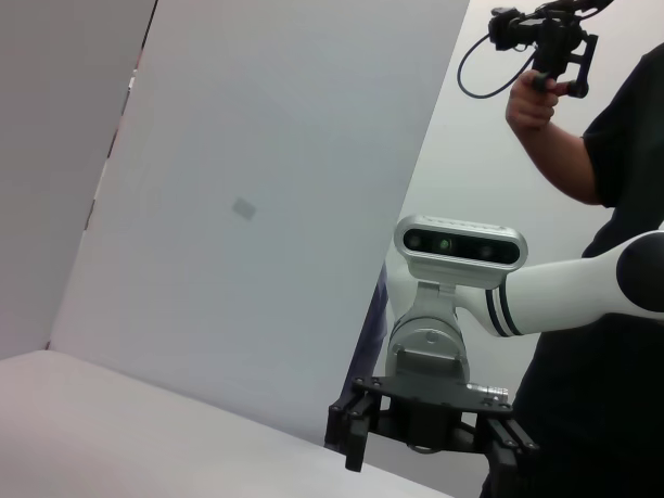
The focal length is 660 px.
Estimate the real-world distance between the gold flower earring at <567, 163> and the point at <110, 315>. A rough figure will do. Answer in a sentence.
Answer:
No gold flower earring in view, so I can't say.
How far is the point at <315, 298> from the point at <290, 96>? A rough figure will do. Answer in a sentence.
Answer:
They're about 276 mm apart.
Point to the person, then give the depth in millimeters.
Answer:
<588, 150>, 971 mm
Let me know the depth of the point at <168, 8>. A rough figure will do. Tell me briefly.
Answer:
Roughly 907 mm.
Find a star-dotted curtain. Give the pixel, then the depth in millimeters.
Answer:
There isn't a star-dotted curtain in this view.
